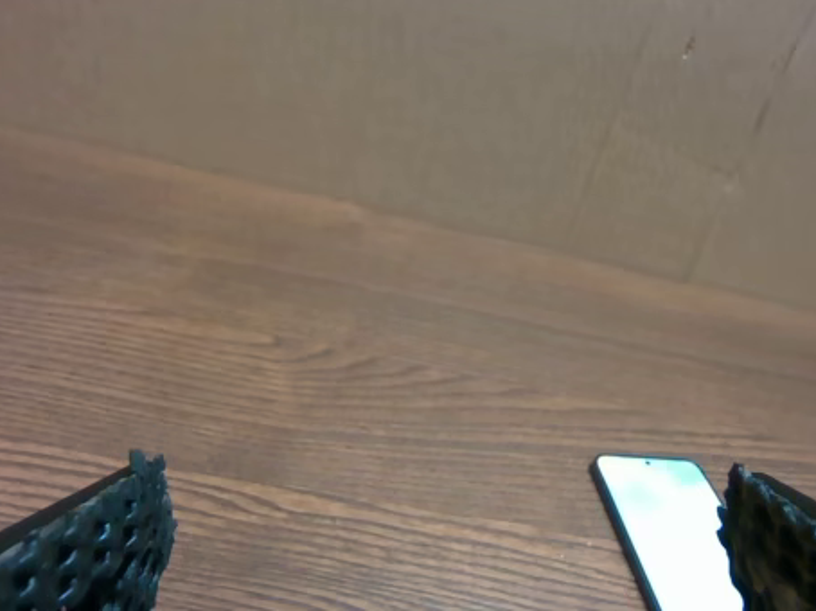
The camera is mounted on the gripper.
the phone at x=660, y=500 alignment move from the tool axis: right: 120 mm and down: 186 mm
